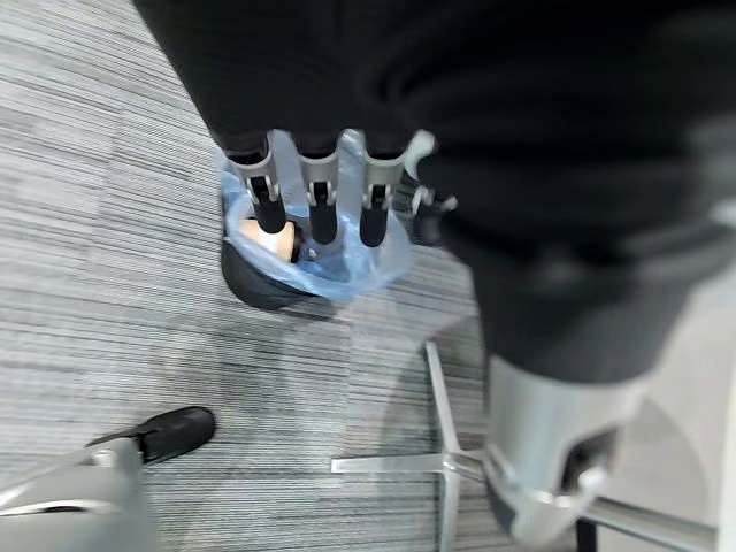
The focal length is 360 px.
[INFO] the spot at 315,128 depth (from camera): 78 mm.
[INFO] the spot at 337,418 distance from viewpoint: 687 mm.
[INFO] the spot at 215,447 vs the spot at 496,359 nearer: The spot at 496,359.
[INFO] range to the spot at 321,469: 661 mm.
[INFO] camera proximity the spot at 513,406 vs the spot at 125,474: The spot at 513,406.
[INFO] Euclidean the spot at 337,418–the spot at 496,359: 662 mm.
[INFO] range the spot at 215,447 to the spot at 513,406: 636 mm.
